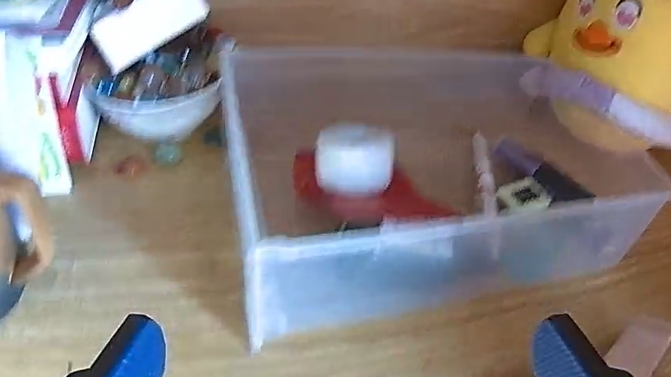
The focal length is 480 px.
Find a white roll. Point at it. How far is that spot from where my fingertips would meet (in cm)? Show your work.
Where the fingertips would meet: at (348, 313), depth ~ 13.1 cm
White roll: at (351, 156), depth ~ 22.7 cm
Ahead = object depth - fingertip depth = 22.7 - 13.1 = 9.6 cm
Right of the fingertips ~ 0.1 cm
Down from the fingertips ~ -4.9 cm
Straight-line distance = sqrt(ahead**2 + right**2 + down**2) = sqrt(9.6**2 + 0.1**2 + (-4.9)**2) = 10.8 cm
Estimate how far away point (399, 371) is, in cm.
23.1
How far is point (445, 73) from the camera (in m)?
0.341
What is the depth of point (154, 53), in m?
0.299
